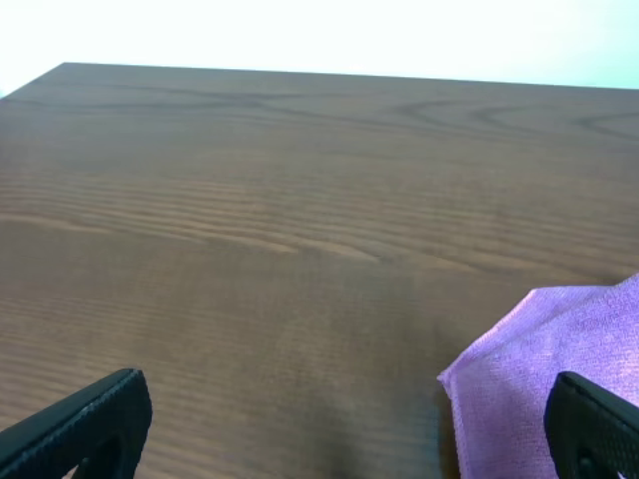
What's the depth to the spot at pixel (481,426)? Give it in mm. roughly 197 mm
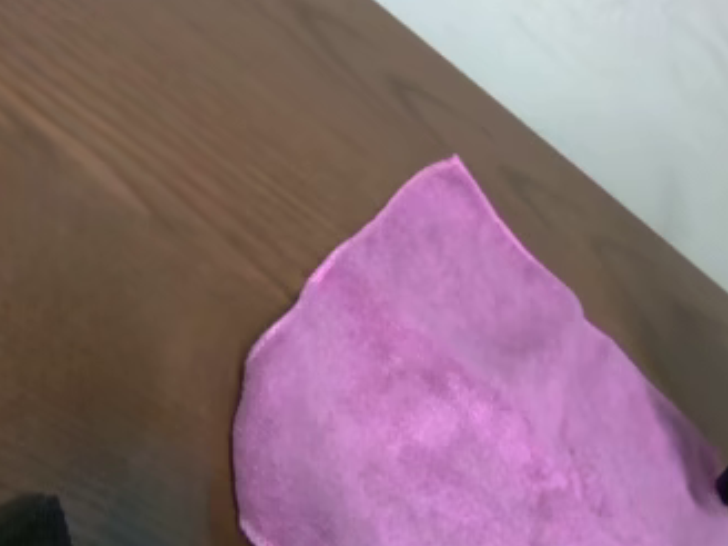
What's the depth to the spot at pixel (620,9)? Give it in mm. roughly 579 mm
